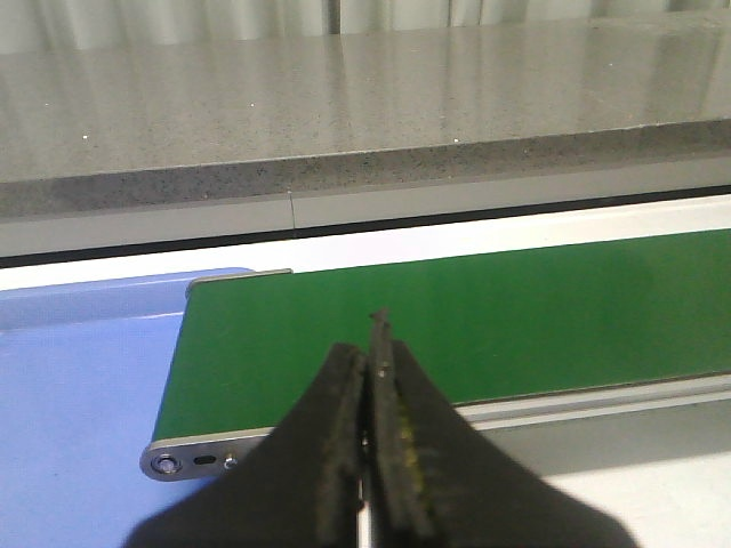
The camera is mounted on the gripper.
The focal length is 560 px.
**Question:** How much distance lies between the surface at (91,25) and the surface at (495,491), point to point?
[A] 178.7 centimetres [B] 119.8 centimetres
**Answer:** [B]

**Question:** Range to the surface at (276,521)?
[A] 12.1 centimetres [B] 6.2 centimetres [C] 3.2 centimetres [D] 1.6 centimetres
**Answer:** [B]

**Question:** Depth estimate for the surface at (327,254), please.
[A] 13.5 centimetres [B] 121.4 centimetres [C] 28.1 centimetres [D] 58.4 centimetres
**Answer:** [D]

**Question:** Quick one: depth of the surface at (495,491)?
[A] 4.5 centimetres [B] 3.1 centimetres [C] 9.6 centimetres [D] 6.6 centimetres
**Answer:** [D]

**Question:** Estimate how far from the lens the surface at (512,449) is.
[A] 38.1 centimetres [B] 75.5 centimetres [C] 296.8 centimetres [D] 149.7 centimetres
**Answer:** [A]

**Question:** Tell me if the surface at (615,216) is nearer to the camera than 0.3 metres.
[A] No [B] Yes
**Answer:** [A]

